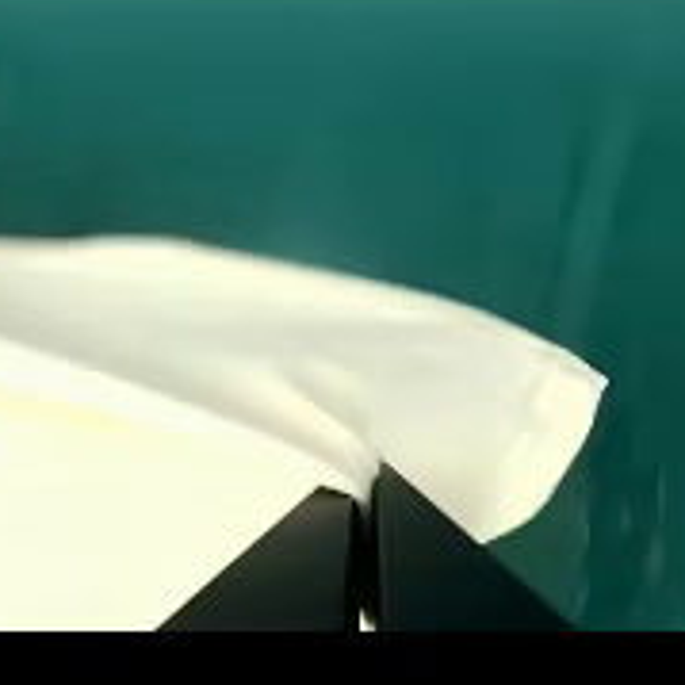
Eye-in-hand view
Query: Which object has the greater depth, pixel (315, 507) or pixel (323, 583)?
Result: pixel (315, 507)
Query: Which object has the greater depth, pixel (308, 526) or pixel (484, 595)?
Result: pixel (308, 526)
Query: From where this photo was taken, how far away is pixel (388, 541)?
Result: 131 mm
